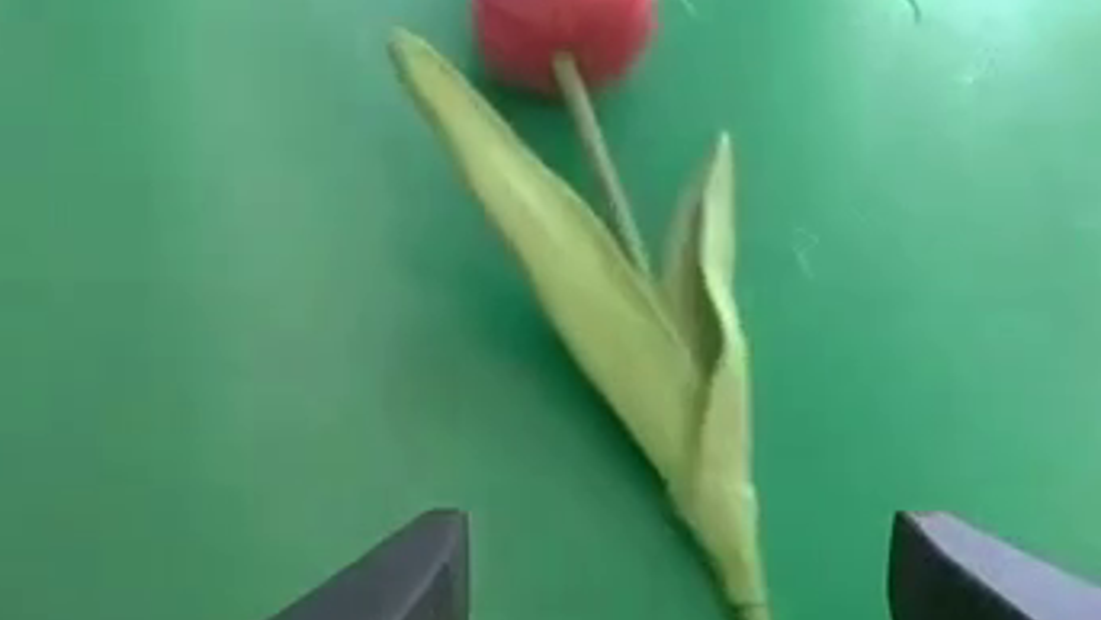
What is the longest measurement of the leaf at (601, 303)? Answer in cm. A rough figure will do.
8
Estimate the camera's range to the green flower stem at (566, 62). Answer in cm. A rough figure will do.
20
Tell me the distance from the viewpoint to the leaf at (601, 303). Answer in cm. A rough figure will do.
18
